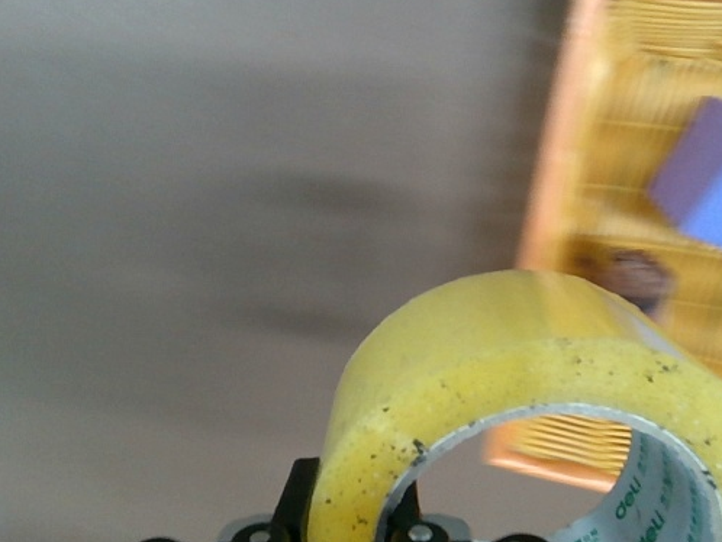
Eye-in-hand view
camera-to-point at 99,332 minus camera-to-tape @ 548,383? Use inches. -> 13.6
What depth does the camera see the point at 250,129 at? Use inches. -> 14.7
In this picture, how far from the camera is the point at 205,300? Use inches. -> 16.7
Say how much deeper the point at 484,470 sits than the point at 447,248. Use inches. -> 2.3
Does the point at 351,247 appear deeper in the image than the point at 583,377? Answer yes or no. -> Yes.
